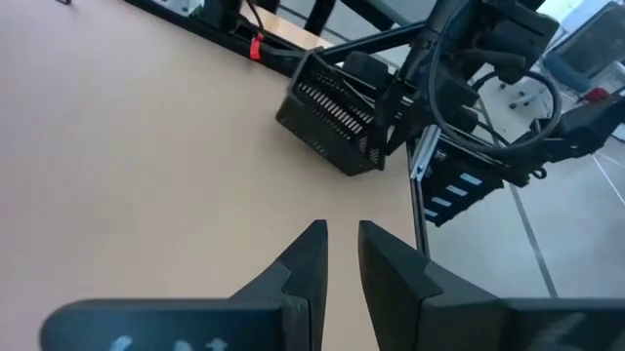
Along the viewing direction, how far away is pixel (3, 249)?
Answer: 0.227 meters.
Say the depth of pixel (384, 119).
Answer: 0.395 meters.
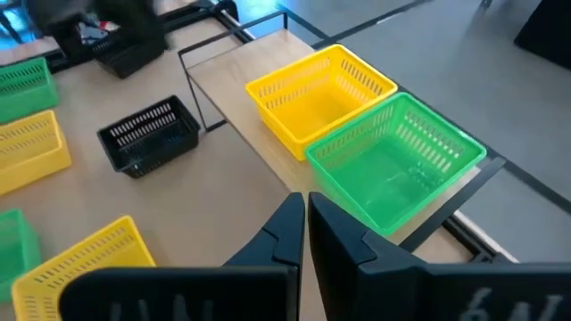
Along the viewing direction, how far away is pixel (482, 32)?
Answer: 2.082 meters.
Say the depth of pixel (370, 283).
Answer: 0.054 meters.
